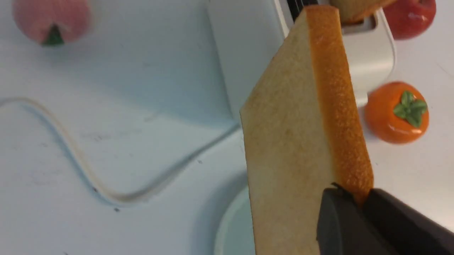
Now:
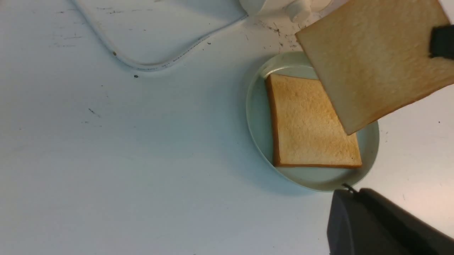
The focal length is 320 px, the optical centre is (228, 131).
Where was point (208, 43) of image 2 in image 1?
[199, 161]
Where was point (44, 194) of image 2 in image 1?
out of view
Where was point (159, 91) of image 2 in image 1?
[141, 226]
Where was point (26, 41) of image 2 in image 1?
[6, 183]
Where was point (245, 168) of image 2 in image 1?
out of view
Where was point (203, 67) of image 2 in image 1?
[190, 191]
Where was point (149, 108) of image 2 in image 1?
[130, 247]
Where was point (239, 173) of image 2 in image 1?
out of view
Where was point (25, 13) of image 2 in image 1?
[5, 150]
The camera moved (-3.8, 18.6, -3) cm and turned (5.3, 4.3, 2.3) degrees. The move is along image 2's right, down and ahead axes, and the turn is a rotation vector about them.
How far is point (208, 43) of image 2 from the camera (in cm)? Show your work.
Same point in image 1: (199, 161)
Lens distortion: small
Without the rotation = (199, 161) rotated by (-5.3, -4.3, -2.3) degrees = (176, 193)
Parallax in y = 193 − 43 = 150 px
Pixels from centre = 193 − 131 = 62 px
Depth = (focal length × move down − pixels from centre × move ahead) / parallax = (320 × 18.6 − 62 × (-3)) / 150 = (5952 − (-186)) / 150 = 6138 / 150 = 40.9 cm
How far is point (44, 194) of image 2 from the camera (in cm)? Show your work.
Same point in image 1: out of view, so can't triangulate
Estimated depth ≈ 29.2 cm
